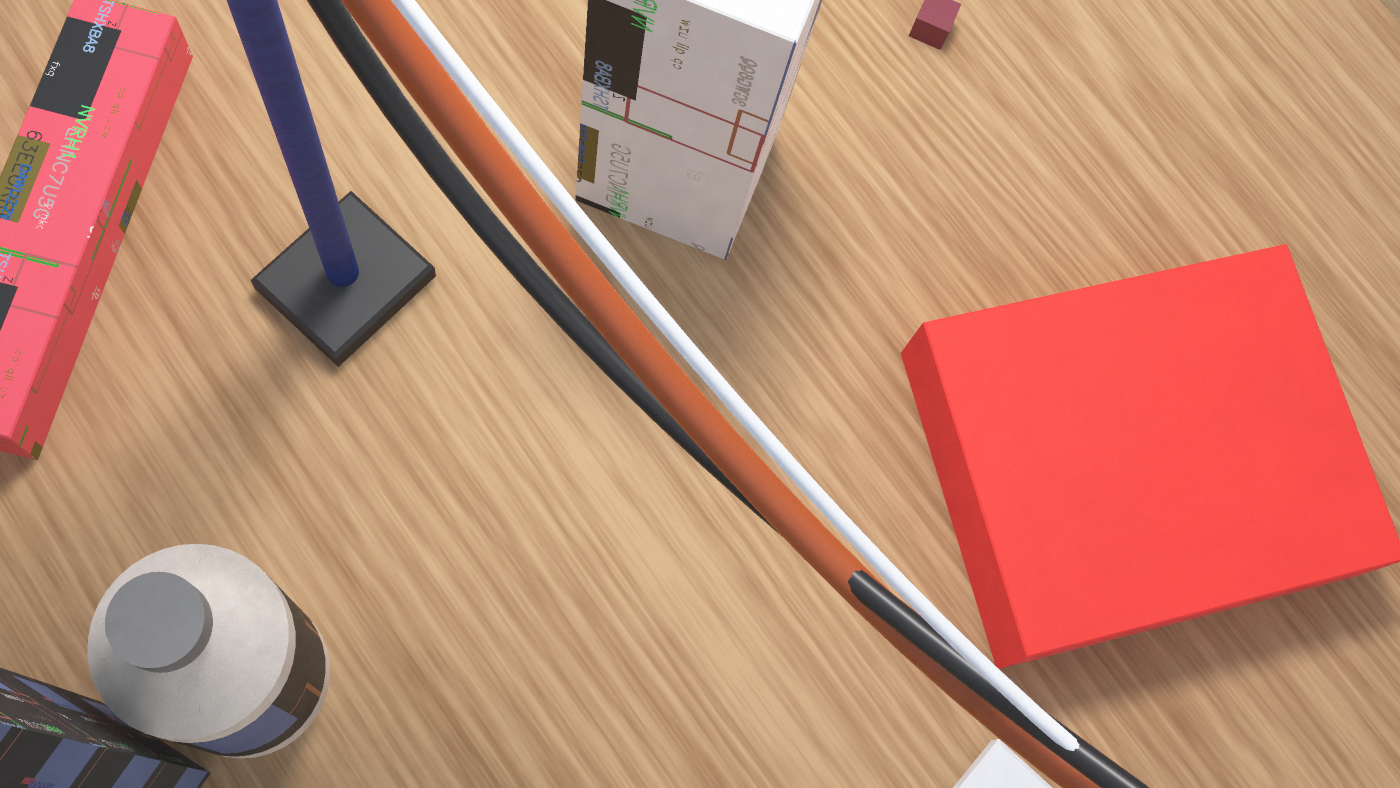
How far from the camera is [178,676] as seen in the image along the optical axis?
48.9cm

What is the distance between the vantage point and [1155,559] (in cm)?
63.3

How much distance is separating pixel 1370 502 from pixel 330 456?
447 mm

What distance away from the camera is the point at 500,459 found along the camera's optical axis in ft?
2.17

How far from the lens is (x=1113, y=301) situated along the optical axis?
66.5 cm

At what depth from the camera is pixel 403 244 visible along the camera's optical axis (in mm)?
669

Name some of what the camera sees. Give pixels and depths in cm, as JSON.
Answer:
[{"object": "box", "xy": [1145, 453], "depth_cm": 64.6}]

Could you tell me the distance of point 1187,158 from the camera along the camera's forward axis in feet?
2.43

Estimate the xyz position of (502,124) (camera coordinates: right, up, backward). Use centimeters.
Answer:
(-4.8, 6.6, -37.2)

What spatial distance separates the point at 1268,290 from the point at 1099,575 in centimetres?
15.6

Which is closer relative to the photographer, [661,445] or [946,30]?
[661,445]

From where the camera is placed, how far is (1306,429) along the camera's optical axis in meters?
0.66

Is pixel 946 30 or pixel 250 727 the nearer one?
pixel 250 727

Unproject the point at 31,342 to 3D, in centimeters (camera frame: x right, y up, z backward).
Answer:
(-27.2, 2.1, -61.8)

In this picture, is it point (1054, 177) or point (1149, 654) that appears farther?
point (1054, 177)

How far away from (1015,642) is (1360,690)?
0.17 metres

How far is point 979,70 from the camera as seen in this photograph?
29.21 inches

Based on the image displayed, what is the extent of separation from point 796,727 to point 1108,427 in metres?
0.18
